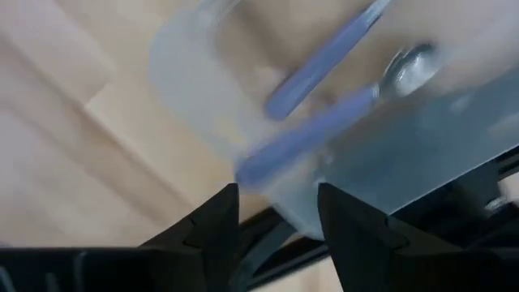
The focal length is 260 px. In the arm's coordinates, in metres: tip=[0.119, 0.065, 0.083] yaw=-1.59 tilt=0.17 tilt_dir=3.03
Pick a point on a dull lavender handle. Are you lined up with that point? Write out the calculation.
Dull lavender handle: at (303, 139)
Where the gripper would land: (274, 106)
Gap right in the image ≈ 0.022 m
Gap up in the image ≈ -0.022 m
Image right, in the arm's axes = (cos(yaw), sin(yaw)) = (cos(-1.59), sin(-1.59)) = (-0.019, -1.000)
Image up, in the arm's axes = (-sin(yaw), cos(yaw)) = (1.000, -0.019)
Move = gap right × image right + gap up × image up = 0.022 × (-0.019, -1.000) + (-0.022) × (1.000, -0.019) = (-0.022, -0.022) m
Target = tip + move = (0.119, 0.065) + (-0.022, -0.022) = (0.097, 0.043) m
Length of the move = √((-0.022)² + (-0.022)²) = 0.031 m
Lined up (within 0.02 m)? 0.031 ≥ 0.02, so no
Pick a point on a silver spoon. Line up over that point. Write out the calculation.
Silver spoon: at (411, 69)
Where the gripper would land: (274, 106)
Gap right in the image ≈ 0.092 m
Gap up in the image ≈ 0.028 m
Image right, in the arm's axes = (cos(yaw), sin(yaw)) = (cos(-1.59), sin(-1.59)) = (-0.019, -1.000)
Image up, in the arm's axes = (-sin(yaw), cos(yaw)) = (1.000, -0.019)
Move = gap right × image right + gap up × image up = 0.092 × (-0.019, -1.000) + 0.028 × (1.000, -0.019) = (0.026, -0.093) m
Target = tip + move = (0.119, 0.065) + (0.026, -0.093) = (0.145, -0.028) m
Length of the move = √(0.026² + (-0.093)²) = 0.097 m
Already lined up (within 0.02 m)? 0.097 ≥ 0.02, so no
